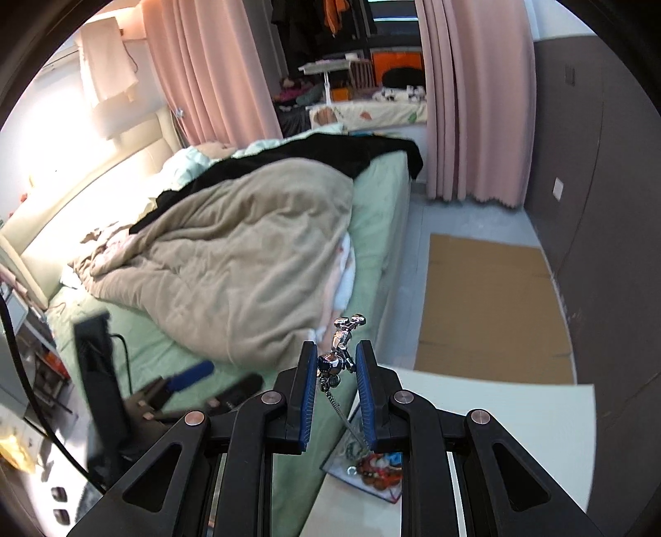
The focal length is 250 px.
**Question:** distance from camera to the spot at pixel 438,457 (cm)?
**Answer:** 5.0

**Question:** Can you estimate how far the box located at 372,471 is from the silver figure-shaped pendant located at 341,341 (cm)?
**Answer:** 24.4

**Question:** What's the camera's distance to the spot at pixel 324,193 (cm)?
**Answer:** 60.9

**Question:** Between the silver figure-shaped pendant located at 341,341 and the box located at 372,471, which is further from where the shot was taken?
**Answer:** box

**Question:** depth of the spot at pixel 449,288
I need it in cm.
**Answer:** 102.5

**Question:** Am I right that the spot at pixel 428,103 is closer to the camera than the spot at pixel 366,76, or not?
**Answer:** Yes

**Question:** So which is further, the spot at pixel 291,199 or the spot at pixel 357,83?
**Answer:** spot at pixel 357,83

